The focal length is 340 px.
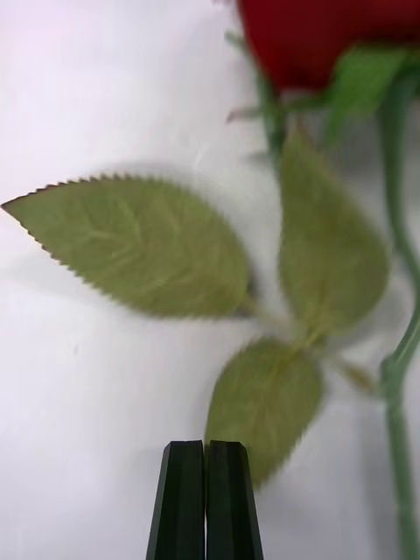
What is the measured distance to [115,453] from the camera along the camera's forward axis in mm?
123

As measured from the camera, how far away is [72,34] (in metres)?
0.142

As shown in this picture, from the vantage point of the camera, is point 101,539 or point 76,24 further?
point 76,24

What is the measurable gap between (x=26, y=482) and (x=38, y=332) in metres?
0.056

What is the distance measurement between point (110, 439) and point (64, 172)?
0.345 feet

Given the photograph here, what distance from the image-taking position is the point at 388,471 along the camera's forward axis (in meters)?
0.112

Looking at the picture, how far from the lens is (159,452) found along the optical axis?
12.1cm

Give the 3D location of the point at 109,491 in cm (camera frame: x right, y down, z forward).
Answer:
(-3.5, 7.6, 12.2)

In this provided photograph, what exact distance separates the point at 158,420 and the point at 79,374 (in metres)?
0.034

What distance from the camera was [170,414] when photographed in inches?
4.80

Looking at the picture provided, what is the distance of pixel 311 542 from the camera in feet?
0.370

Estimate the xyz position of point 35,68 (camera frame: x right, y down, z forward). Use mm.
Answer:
(-73, -89, 143)

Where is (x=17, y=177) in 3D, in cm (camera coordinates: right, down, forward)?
(-7.8, -4.2, 13.9)

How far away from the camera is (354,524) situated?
112 millimetres

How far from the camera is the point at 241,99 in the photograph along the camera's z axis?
129mm

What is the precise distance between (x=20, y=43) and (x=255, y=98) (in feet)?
0.345

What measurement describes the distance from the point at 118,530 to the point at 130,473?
0.064 ft

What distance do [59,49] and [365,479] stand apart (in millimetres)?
202

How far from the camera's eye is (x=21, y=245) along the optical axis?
13.5cm
